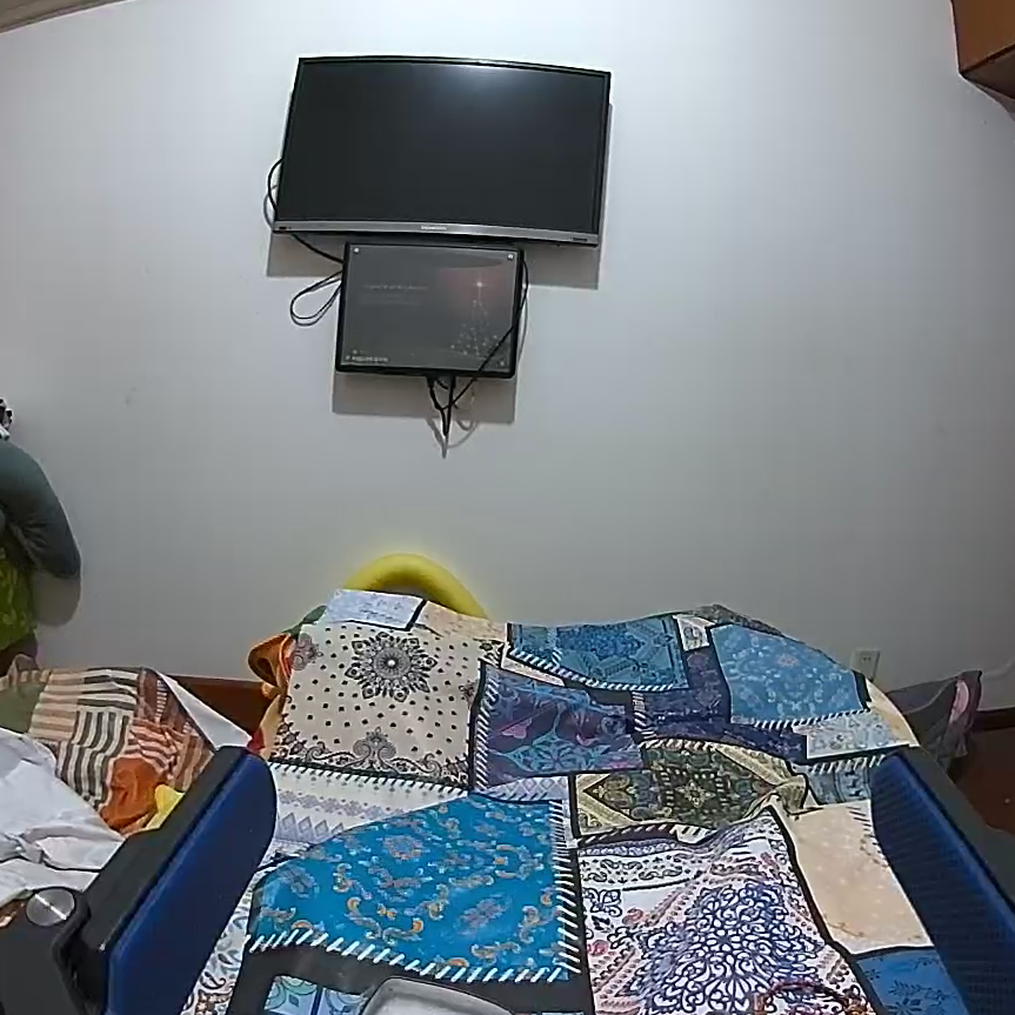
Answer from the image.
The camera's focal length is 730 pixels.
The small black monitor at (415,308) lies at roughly 57.5 inches from the camera.
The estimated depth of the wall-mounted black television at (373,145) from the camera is 53.9 inches.
